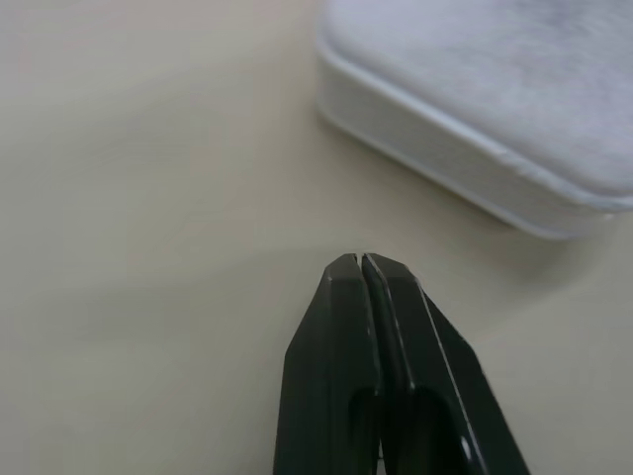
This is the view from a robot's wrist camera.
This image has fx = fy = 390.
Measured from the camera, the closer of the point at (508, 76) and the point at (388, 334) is the point at (388, 334).
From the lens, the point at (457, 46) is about 89 millimetres away.
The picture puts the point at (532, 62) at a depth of 88 millimetres.
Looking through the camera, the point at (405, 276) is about 75 millimetres away.
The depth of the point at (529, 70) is 87 millimetres.
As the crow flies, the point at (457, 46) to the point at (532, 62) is 17 millimetres.
